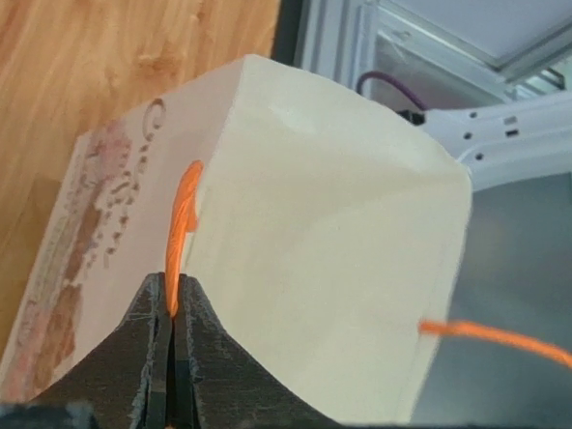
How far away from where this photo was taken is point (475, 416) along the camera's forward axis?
0.664m

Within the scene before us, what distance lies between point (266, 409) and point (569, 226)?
842 mm

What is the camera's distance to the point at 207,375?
0.279 feet

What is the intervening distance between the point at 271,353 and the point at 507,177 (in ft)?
1.123

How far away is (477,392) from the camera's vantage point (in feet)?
2.215

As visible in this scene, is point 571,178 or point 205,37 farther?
point 571,178

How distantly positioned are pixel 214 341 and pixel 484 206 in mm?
714

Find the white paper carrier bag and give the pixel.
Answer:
[331, 238]

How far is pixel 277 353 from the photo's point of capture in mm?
208

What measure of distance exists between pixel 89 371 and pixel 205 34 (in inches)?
23.19

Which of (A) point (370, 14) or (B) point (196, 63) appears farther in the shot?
(A) point (370, 14)

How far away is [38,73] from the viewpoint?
520 mm

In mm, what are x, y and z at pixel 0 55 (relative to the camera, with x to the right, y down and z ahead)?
(-245, -137, 506)

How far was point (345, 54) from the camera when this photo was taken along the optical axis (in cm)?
73.0

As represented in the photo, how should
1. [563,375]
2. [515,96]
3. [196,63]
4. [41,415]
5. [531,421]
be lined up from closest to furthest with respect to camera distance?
[41,415] < [196,63] < [531,421] < [563,375] < [515,96]

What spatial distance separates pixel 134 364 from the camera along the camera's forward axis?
0.286 ft

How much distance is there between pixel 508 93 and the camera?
0.871 metres

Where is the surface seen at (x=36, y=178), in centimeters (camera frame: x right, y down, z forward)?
(-20.6, -3.0, 49.2)
